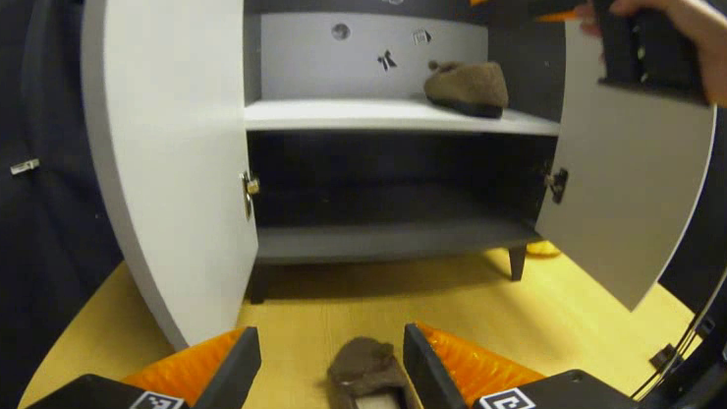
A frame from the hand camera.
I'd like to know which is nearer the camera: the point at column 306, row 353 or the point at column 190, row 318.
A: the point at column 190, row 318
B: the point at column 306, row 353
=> A
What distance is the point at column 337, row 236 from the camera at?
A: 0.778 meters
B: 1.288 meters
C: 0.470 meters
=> C
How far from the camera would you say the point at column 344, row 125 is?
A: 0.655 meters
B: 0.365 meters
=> B
